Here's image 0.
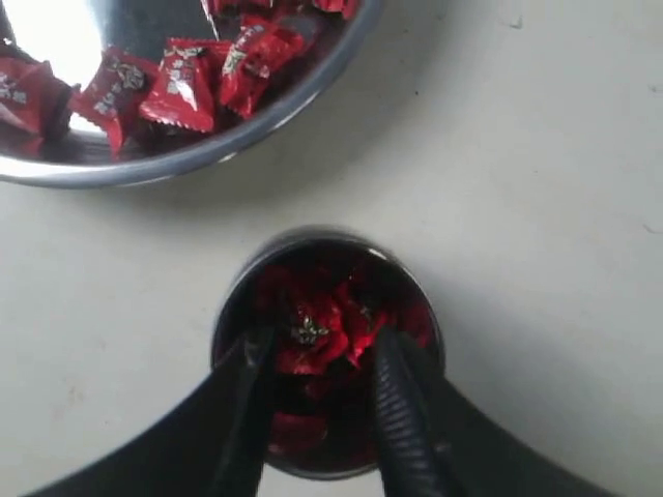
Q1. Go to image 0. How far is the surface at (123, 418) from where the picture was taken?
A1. Somewhere near 21.4 cm.

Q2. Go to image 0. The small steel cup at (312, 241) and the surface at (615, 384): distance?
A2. Roughly 16.0 cm in a straight line.

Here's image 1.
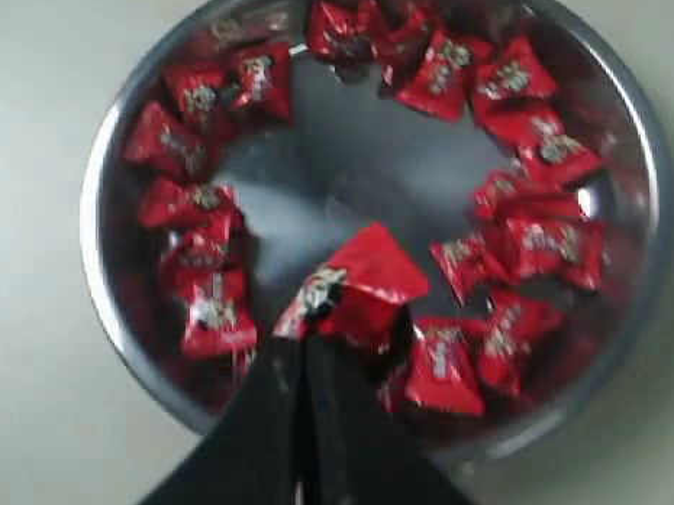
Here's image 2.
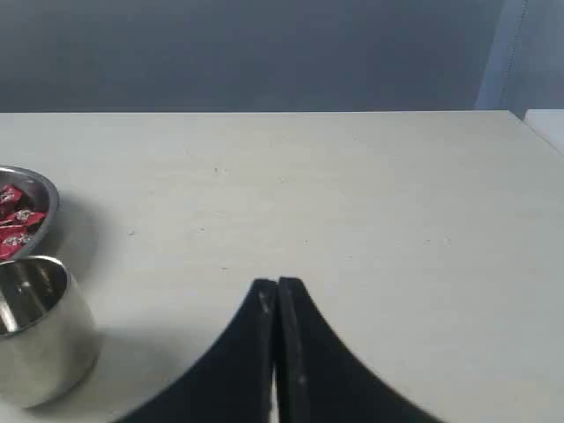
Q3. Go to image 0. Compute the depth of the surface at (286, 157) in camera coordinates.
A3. 21.8 cm from the camera.

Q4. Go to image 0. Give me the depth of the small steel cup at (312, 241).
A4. Roughly 14.9 cm from the viewpoint.

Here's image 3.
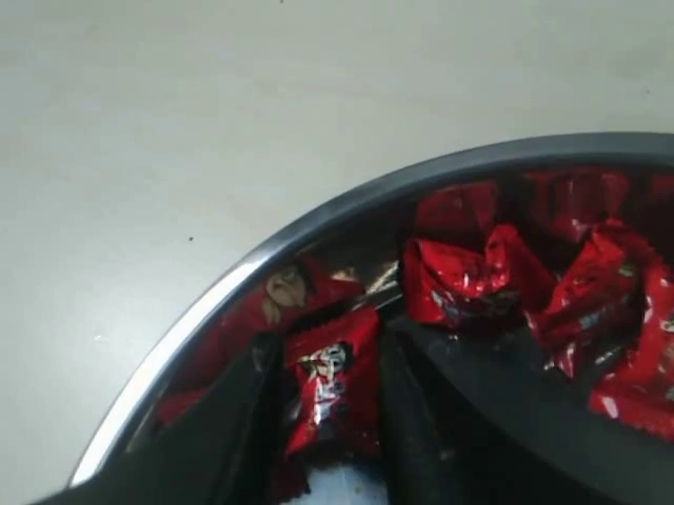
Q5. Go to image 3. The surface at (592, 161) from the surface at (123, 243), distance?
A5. I'd say 17.4 cm.

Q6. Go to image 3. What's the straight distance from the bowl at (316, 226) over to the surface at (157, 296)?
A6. Estimated: 8.8 cm.

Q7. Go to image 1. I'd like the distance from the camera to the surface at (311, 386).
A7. Depth: 9.9 cm.

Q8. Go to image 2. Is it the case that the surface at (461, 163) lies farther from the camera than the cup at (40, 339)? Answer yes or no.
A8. yes

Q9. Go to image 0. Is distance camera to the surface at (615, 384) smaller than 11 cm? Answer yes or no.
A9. no

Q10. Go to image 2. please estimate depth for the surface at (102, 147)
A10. Around 56.9 cm.

